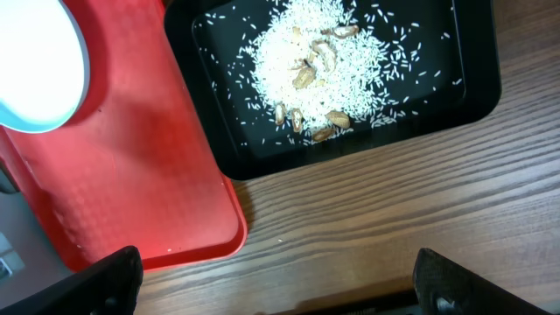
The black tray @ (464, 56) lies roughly 27.8 centimetres from the fingertips.
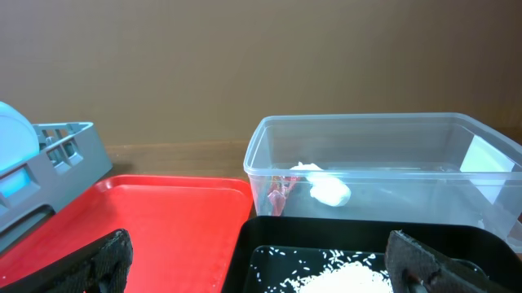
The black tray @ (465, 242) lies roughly 29.7 centimetres from the fingertips.
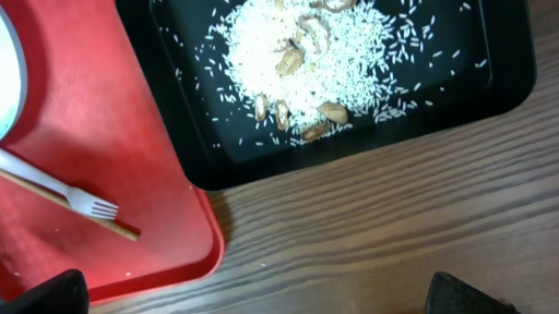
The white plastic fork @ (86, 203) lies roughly 32.3 centimetres from the fingertips.
